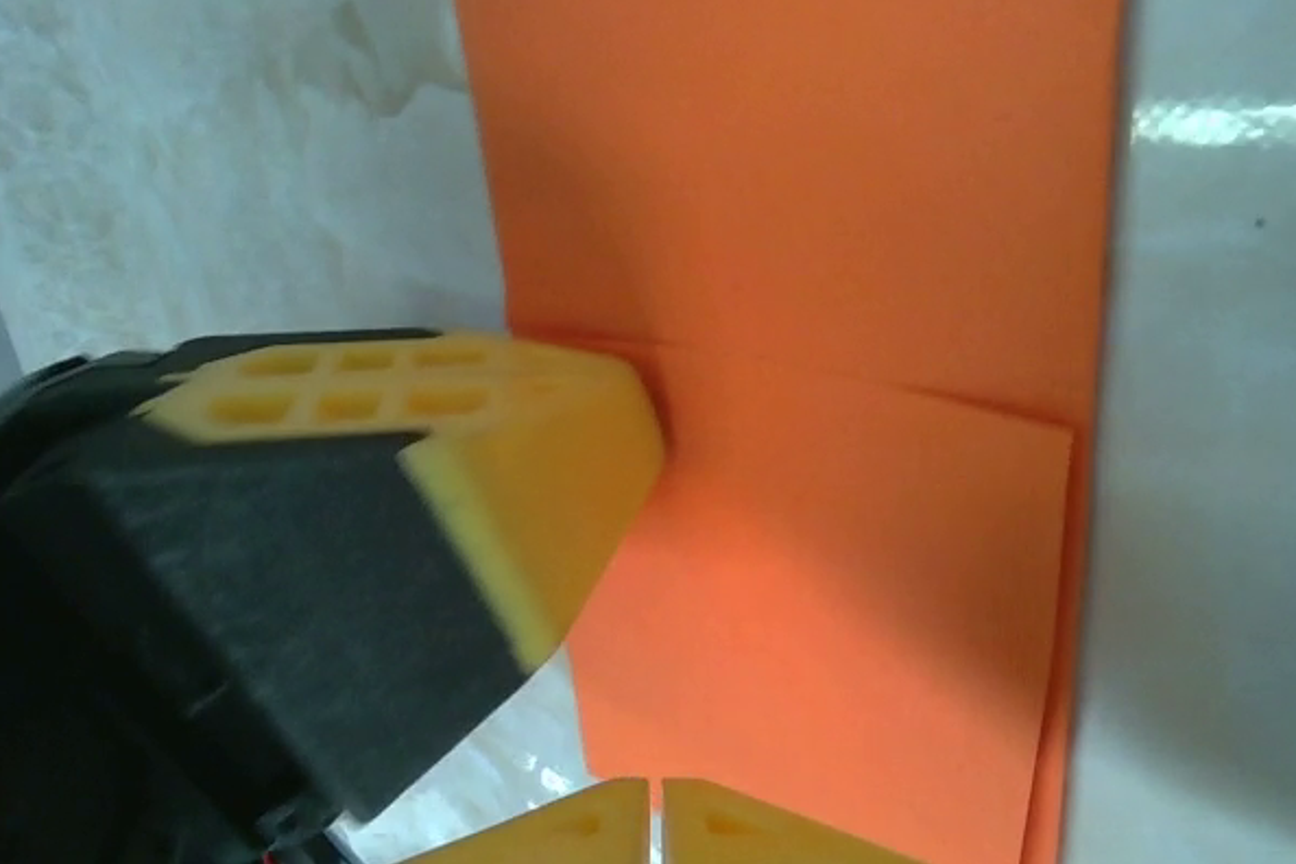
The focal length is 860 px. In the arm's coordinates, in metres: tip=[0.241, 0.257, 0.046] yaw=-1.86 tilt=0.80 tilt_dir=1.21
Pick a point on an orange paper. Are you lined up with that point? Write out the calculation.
Orange paper: at (828, 245)
Where the gripper would land if lowered vertically: (855, 673)
Gap right in the image ≈ -0.009 m
Gap up in the image ≈ 0.057 m
Image right, in the arm's axes = (cos(yaw), sin(yaw)) = (cos(-1.86), sin(-1.86)) = (-0.285, -0.958)
Image up, in the arm's axes = (-sin(yaw), cos(yaw)) = (0.958, -0.285)
Move = gap right · image right + gap up · image up = -0.009 · (-0.285, -0.958) + 0.057 · (0.958, -0.285) = (0.057, -0.008) m
Goal = tip + move = (0.241, 0.257) + (0.057, -0.008) = (0.298, 0.249) m
Distance to move = √(0.057² + (-0.008)²) = 0.058 m
Lined up (within 0.02 m)? 0.058 ≥ 0.02, so no
